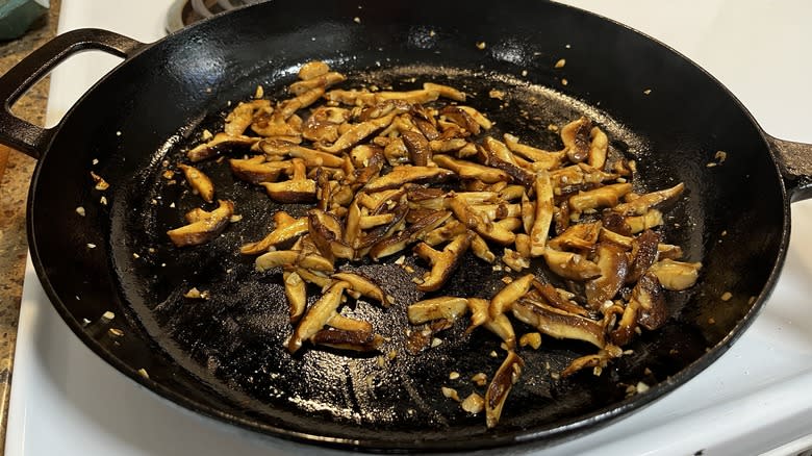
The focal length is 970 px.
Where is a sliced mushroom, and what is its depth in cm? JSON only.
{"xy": [406, 177], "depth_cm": 46.7}
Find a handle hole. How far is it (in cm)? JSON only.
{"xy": [64, 87], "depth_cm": 52.2}
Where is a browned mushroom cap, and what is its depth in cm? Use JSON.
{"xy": [559, 322], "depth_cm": 40.2}
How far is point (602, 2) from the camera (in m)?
0.642
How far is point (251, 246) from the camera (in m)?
0.439
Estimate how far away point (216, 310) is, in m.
0.417
